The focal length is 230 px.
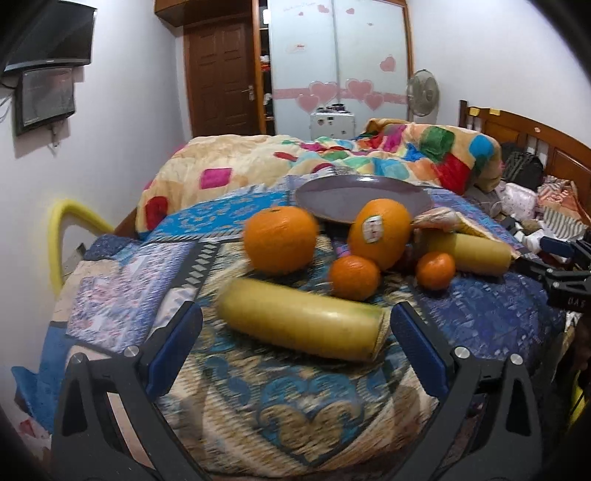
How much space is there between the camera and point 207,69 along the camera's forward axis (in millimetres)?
1934

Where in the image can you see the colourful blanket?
(399, 155)

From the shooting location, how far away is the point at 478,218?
261 millimetres

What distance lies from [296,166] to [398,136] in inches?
23.15

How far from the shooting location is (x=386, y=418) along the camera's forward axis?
0.269ft

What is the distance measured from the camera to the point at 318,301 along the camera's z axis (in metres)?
0.125

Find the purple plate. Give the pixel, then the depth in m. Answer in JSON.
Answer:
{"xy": [343, 195], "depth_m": 0.327}

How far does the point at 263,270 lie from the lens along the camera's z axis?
0.186m

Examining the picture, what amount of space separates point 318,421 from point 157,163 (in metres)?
2.228

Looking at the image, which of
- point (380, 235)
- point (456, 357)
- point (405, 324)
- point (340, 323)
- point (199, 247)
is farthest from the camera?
point (199, 247)

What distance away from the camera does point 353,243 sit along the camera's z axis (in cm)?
17.4

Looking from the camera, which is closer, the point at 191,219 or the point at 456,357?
the point at 456,357

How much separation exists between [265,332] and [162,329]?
6.1 centimetres

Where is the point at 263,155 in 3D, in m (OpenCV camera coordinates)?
(-0.100, -0.255, 0.665)

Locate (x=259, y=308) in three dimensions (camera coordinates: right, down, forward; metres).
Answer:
(-0.021, 0.040, 0.125)

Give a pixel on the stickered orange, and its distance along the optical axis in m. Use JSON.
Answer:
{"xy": [384, 229], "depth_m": 0.159}

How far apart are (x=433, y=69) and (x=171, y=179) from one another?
221.6 cm

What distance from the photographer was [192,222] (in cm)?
30.6

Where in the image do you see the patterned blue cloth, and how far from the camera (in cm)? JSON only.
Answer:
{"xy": [122, 292], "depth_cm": 17.9}

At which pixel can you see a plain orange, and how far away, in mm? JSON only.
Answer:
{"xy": [279, 238], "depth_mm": 174}

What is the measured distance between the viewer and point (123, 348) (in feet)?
0.404

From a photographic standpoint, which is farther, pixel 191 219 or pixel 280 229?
pixel 191 219
